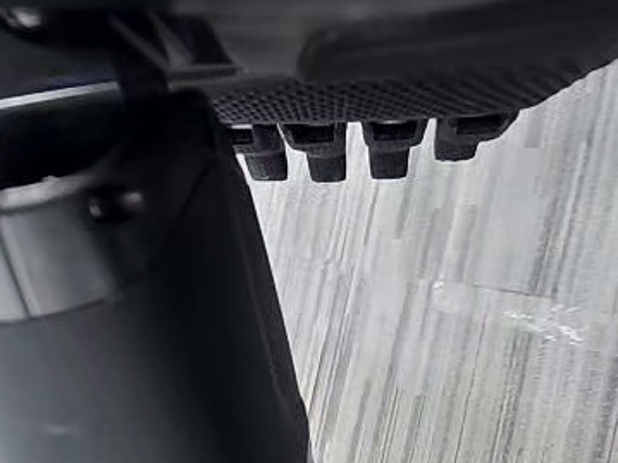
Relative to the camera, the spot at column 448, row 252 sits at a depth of 978 mm.
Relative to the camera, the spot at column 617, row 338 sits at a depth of 669 mm.
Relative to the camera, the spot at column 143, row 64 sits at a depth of 60 mm.
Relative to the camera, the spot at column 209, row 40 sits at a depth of 60 mm.
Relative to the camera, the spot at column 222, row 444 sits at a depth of 66 mm.
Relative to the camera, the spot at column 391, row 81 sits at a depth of 72 mm.
